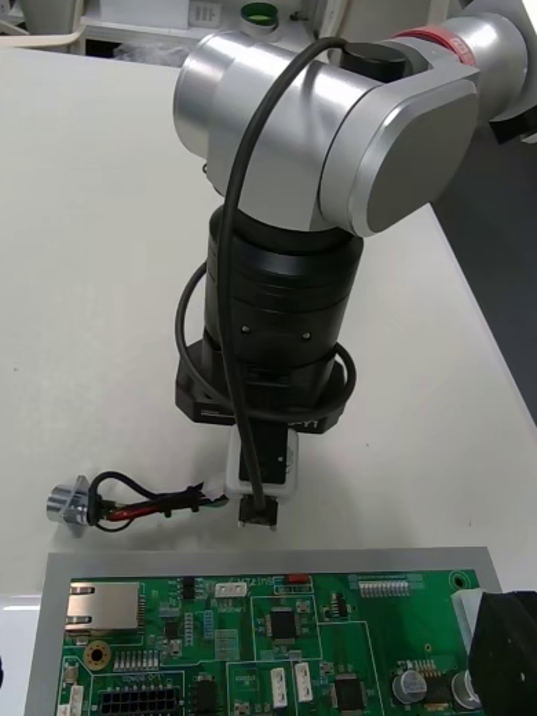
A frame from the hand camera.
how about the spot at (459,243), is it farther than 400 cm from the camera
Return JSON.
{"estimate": false}
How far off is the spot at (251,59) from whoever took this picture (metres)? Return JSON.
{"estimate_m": 0.252}
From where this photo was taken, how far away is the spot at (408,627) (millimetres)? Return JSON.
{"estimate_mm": 214}
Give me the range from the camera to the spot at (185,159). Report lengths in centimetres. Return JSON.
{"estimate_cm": 68.7}
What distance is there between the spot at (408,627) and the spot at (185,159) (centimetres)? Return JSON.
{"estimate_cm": 61.6}
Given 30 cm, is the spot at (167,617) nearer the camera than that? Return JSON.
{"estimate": true}
